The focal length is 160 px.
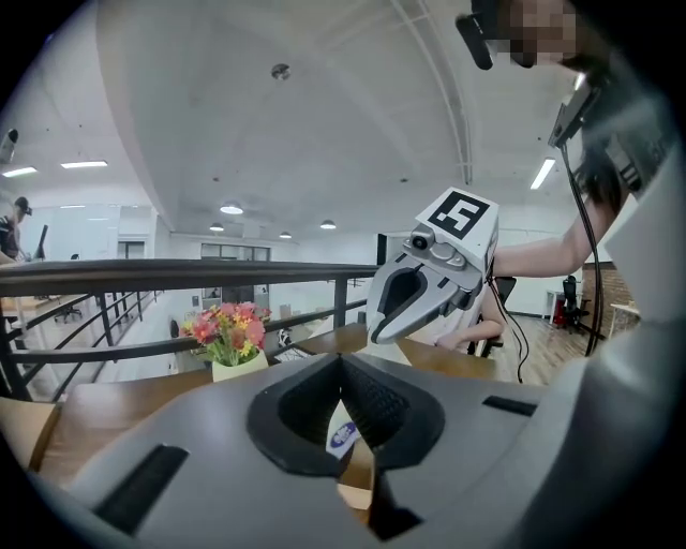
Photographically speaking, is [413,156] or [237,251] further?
[237,251]

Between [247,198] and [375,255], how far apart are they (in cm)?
472.0

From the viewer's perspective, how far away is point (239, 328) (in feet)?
0.833

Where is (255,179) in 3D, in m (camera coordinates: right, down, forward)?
(-2.158, -2.442, 3.530)

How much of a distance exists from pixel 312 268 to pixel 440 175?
14.248 ft

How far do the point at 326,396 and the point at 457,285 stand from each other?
0.506ft

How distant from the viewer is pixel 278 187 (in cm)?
400.0

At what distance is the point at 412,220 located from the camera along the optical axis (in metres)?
4.552

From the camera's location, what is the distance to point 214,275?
38.8 centimetres

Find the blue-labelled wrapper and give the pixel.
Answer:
(344, 436)

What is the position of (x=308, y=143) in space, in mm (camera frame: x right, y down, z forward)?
(-614, -2549, 2597)

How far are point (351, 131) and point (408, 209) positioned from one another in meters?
2.872

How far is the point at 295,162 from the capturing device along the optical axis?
3.129m

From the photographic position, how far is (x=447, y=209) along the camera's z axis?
0.156 metres

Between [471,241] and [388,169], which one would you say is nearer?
[471,241]

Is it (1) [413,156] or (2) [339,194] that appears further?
(2) [339,194]

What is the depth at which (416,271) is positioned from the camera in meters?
0.181

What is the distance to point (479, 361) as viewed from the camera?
0.384m
